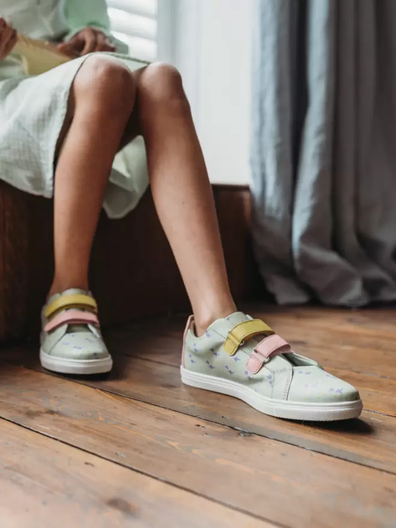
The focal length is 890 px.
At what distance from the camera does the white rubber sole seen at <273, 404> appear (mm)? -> 1060 mm
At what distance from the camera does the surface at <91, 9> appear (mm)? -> 1569 mm
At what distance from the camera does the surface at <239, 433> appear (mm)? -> 1012 mm
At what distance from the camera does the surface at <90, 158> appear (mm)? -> 1248 mm
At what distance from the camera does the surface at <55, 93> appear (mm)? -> 1254 mm
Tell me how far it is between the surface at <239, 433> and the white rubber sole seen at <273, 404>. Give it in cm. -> 6.9 cm
